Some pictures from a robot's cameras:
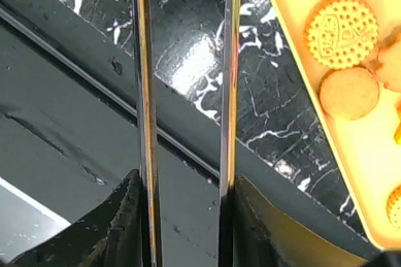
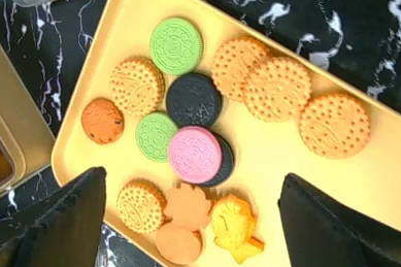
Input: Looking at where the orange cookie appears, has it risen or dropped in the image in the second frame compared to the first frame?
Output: dropped
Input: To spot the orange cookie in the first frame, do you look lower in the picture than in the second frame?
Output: no
